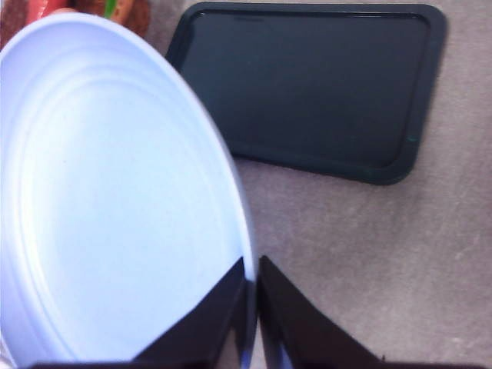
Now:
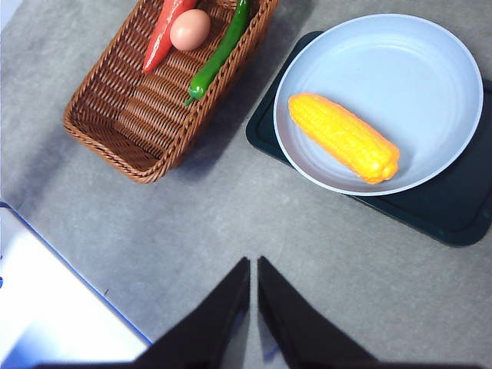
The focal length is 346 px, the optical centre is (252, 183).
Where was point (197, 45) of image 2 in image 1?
hidden
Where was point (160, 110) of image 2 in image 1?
hidden
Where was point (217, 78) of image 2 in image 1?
hidden
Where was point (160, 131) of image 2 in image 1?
hidden
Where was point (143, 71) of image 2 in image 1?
hidden
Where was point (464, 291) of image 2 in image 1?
[411, 231]
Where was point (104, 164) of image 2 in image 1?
out of view
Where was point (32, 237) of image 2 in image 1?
out of view
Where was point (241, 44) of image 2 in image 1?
hidden
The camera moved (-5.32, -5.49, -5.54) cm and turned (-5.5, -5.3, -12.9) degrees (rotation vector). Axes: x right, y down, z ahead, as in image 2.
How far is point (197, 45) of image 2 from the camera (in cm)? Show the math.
In image 1: hidden, so can't triangulate
Depth by eye ≈ 45.9 cm
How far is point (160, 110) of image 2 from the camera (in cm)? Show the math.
In image 1: hidden, so can't triangulate
Depth by eye ≈ 47.1 cm
